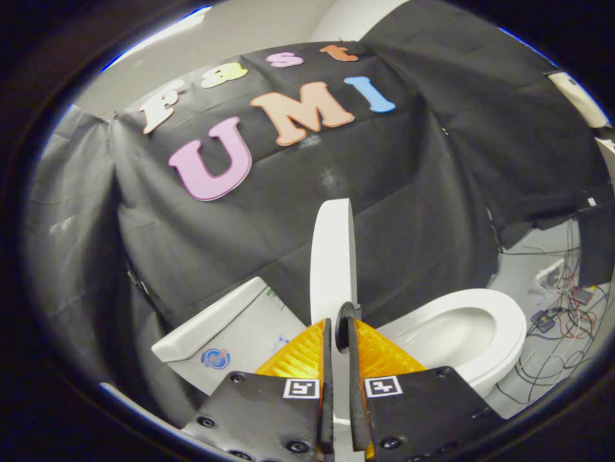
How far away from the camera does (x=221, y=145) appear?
63.2cm

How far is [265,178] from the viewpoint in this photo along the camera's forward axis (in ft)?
2.125

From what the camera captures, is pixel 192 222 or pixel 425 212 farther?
pixel 425 212

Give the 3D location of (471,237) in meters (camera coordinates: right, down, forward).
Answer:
(0.722, 0.027, 0.728)

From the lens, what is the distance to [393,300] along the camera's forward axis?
2.211 ft

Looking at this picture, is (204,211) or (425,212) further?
(425,212)

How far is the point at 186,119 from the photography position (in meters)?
0.606

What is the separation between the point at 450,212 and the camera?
2.364 ft

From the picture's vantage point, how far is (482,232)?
737 millimetres

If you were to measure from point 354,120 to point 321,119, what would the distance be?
13.0cm

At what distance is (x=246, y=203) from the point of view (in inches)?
25.23

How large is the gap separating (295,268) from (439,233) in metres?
0.575

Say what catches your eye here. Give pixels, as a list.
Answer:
- toilet lid (332, 256)

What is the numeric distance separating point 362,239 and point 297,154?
0.390 meters

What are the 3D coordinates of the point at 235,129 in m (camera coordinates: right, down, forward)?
(-0.267, -0.404, 0.630)

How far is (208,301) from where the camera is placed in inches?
23.77

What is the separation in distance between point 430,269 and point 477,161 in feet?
2.141
